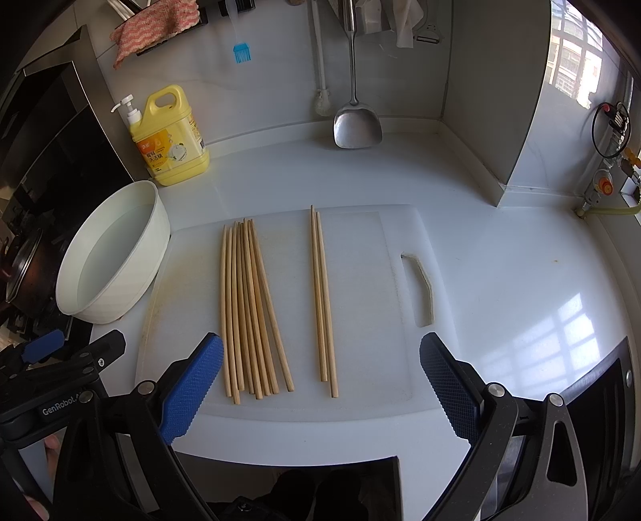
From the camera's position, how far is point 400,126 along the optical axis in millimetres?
477

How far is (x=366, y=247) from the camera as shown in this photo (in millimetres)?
307

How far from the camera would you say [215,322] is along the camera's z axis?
272 mm

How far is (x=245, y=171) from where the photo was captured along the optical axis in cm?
44.7

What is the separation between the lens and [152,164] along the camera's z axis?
0.405 meters

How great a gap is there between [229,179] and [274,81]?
22.9 cm

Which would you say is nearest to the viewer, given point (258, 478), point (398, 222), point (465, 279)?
point (258, 478)

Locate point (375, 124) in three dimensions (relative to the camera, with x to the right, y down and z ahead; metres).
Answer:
(0.104, -0.289, 0.408)

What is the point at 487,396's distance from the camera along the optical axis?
61 mm

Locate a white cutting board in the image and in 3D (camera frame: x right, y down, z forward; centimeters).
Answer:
(360, 281), at (4.5, 0.9, 28.3)

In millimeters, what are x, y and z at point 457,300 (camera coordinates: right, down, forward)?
(165, 32, 267)

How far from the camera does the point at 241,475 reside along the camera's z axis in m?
0.185

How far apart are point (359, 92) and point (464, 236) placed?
36.6 centimetres

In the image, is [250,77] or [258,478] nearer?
[258,478]

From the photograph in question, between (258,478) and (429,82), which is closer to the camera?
(258,478)

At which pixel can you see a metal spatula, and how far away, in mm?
[356, 126], 409 mm

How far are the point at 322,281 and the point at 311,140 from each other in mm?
364

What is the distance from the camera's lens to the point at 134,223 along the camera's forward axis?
38.0cm

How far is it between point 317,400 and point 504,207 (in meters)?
0.433
